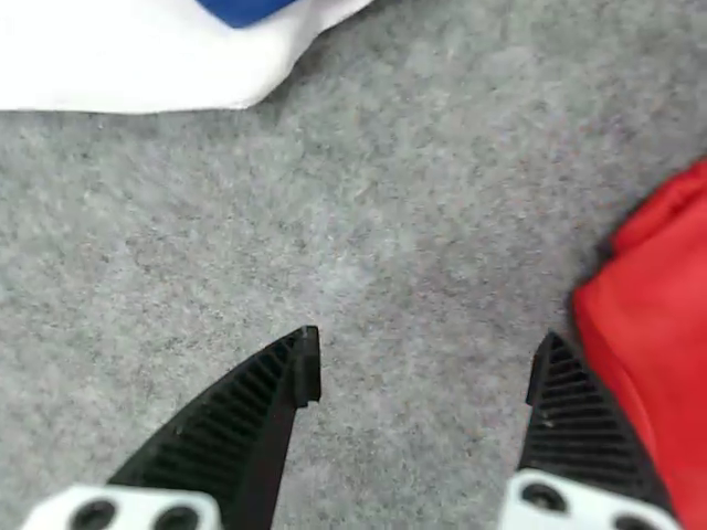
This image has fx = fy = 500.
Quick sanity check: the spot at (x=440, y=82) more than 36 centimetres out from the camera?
no

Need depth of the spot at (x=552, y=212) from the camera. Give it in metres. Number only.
0.161

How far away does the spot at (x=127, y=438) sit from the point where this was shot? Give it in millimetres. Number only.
182

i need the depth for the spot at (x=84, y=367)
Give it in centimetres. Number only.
17.4

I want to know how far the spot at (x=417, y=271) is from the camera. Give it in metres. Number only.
0.166

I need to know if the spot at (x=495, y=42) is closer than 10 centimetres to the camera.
no

